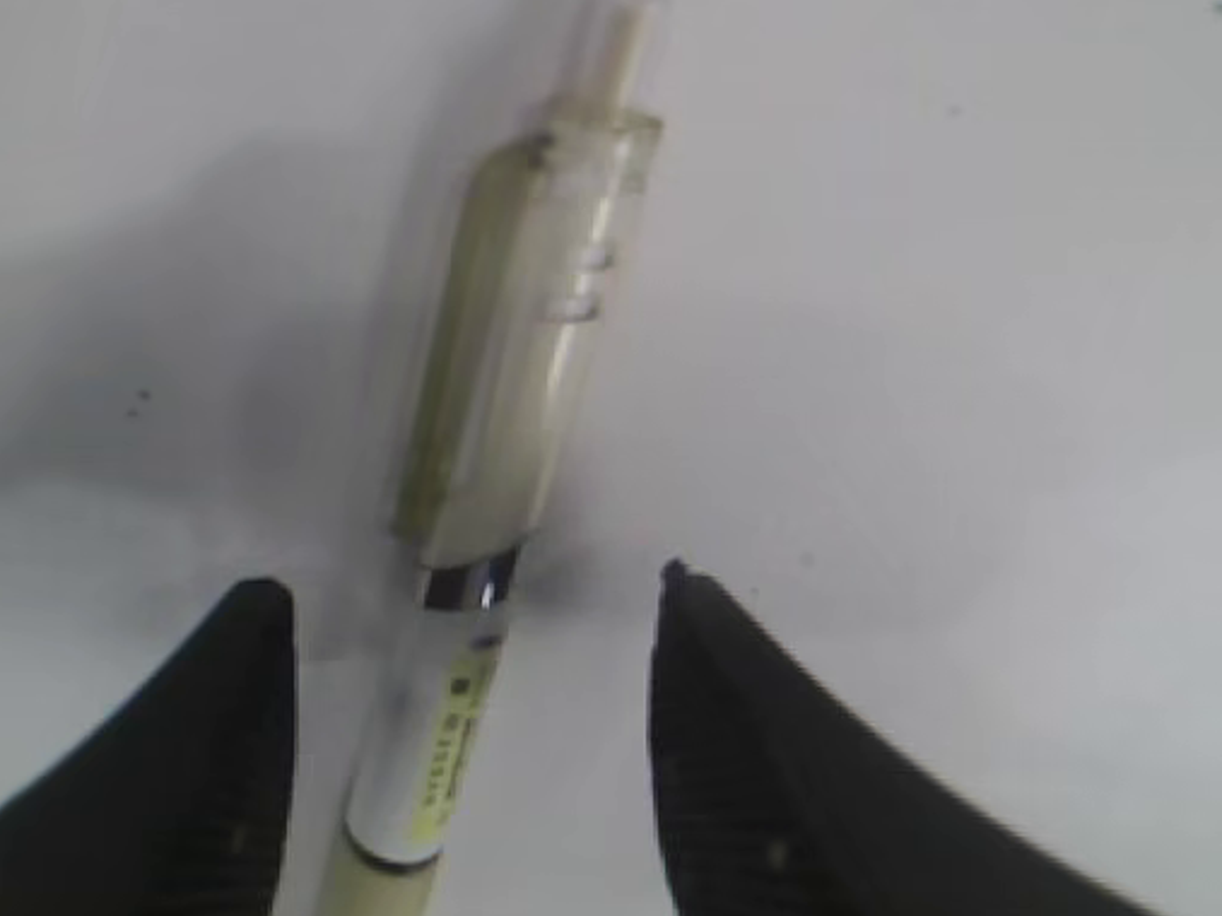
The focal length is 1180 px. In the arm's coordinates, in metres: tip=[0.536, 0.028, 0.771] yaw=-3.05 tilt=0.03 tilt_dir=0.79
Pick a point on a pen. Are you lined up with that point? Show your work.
Pen: at (490, 512)
Spot straight below the gripper: (474, 659)
Offset right in the image ≈ 0.001 m
Offset up in the image ≈ 0.016 m
Image right, in the arm's axes = (cos(yaw), sin(yaw)) = (cos(-3.05), sin(-3.05)) = (-0.996, -0.091)
Image up, in the arm's axes = (-sin(yaw), cos(yaw)) = (0.091, -0.996)
Move = offset right × image right + offset up × image up = 0.001 × (-0.996, -0.091) + 0.016 × (0.091, -0.996) = (0.000, -0.016) m
New position = tip + move = (0.536, 0.028) + (0.000, -0.016) = (0.536, 0.012) m
Length of the move = √(0.000² + (-0.016)²) = 0.016 m
Lined up (within 0.02 m)? 0.016 < 0.02, so yes
